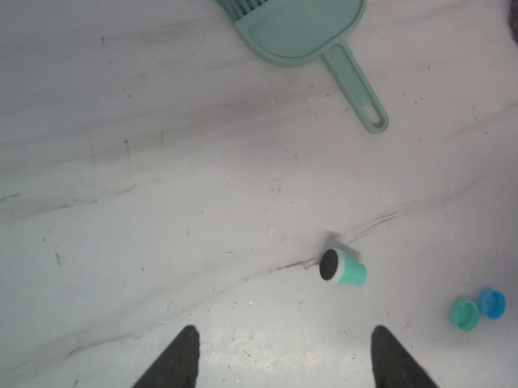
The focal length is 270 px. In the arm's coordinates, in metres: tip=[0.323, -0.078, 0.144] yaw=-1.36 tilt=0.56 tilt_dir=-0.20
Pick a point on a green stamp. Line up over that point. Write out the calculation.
Green stamp: at (343, 268)
Going straight down, the gripper lands at: (251, 262)
Gap right in the picture ~ 0.067 m
Gap up in the picture ~ -0.002 m
Picture right, in the arm's axes = (cos(yaw), sin(yaw)) = (cos(-1.36), sin(-1.36)) = (0.209, -0.978)
Picture up, in the arm's axes = (-sin(yaw), cos(yaw)) = (0.978, 0.209)
Move = gap right * picture right + gap up * picture up = 0.067 * (0.209, -0.978) + (-0.002) * (0.978, 0.209) = (0.012, -0.066) m
New position = tip + move = (0.323, -0.078) + (0.012, -0.066) = (0.335, -0.144) m
Distance to move = sqrt(0.012**2 + (-0.066)**2) = 0.067 m
Lined up to begin with (within 0.02 m)? 0.067 >= 0.02, so no
